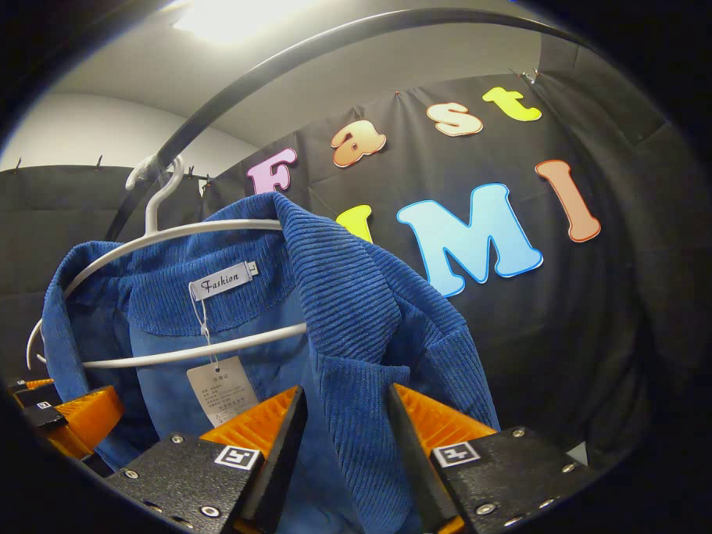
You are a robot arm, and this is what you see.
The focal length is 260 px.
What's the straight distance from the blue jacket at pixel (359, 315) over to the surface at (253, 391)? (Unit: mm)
107 millimeters

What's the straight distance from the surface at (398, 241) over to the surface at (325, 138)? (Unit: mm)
589 millimeters

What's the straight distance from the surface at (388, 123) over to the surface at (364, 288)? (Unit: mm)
919 millimeters

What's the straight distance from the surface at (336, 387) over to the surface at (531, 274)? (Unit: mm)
632 millimeters

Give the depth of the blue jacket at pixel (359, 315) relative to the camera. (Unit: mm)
138 millimeters

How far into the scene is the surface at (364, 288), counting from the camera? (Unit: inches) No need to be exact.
6 inches

